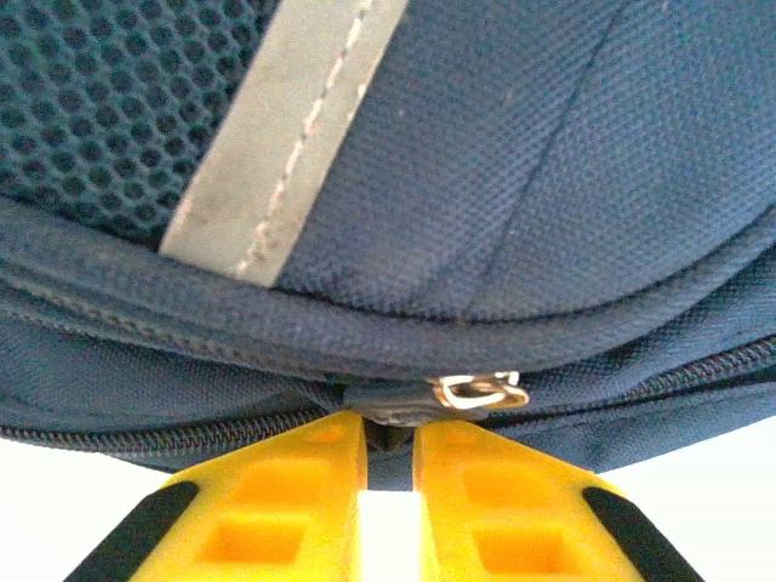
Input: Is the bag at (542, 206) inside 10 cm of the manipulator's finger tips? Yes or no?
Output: Yes.
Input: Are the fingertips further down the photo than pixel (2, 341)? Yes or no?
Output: Yes.
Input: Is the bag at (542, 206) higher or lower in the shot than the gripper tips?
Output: Higher.
